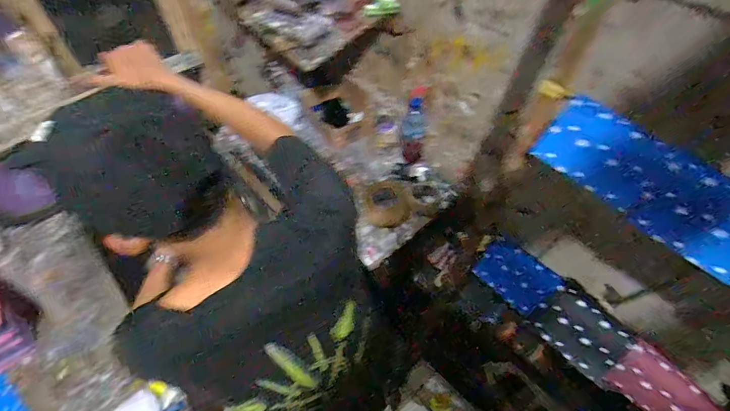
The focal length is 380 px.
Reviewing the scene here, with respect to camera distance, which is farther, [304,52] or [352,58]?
[352,58]

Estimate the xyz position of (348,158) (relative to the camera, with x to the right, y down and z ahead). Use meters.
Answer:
(-0.061, -0.170, 1.359)

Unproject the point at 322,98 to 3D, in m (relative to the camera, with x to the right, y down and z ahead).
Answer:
(-0.148, -0.371, 1.307)

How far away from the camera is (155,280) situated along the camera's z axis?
2.800 ft

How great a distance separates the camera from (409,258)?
1.07m

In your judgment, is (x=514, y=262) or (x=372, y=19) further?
(x=372, y=19)

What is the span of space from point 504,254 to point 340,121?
0.78 meters

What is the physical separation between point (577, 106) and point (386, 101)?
0.70 m

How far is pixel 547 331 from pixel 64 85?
1.38 meters

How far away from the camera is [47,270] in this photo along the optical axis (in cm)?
95.1

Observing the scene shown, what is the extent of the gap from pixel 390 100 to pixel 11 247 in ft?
3.51

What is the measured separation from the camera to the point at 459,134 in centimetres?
105.2

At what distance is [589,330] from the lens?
26.85 inches

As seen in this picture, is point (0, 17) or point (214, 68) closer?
point (0, 17)

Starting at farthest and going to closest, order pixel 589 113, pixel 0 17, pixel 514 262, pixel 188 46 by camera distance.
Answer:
1. pixel 188 46
2. pixel 0 17
3. pixel 514 262
4. pixel 589 113

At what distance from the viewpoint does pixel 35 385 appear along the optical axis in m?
0.81

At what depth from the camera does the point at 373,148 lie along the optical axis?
1.30 m

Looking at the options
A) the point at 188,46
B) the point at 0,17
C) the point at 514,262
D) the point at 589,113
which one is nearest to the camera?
the point at 589,113

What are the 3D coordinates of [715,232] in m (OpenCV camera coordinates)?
(0.459, 0.035, 0.495)

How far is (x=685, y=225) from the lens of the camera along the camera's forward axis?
51.8 centimetres

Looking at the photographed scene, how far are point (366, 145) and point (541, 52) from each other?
67.4 centimetres

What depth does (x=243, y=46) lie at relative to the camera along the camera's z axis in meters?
1.27

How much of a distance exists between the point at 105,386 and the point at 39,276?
0.33 meters
